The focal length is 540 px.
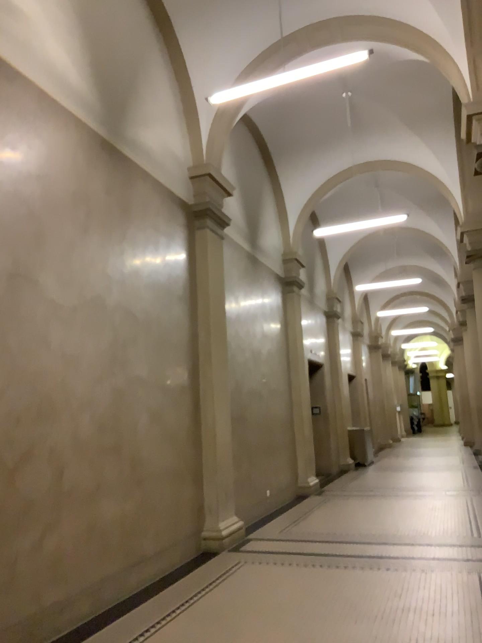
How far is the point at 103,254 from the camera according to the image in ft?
16.3

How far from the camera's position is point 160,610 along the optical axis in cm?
427

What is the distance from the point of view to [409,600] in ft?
13.6

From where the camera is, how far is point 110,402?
4836 millimetres

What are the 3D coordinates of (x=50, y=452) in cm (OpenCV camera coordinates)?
(-141, 102, 402)

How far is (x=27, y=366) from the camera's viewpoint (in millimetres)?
3887

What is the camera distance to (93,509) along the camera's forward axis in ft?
14.6

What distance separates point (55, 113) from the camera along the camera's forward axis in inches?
179

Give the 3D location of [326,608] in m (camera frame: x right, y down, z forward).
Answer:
(0.66, 2.25, 4.14)

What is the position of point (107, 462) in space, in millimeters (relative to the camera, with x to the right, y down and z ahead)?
(-1155, 1291, 4723)

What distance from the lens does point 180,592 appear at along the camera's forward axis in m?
4.61

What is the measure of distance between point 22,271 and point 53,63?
6.27ft

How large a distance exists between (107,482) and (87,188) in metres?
2.62

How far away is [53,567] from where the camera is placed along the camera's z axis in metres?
3.93
